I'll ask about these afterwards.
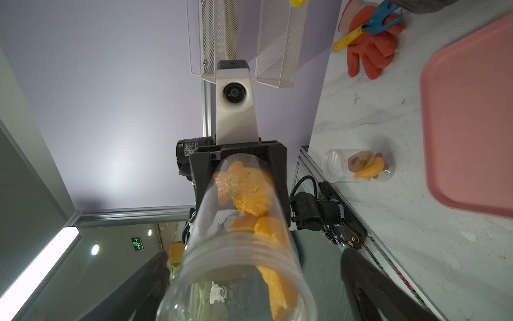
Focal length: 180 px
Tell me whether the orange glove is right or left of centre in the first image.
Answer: right
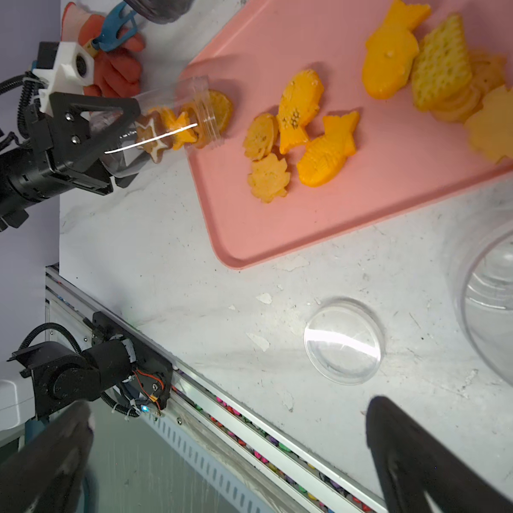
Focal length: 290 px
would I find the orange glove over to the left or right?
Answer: left
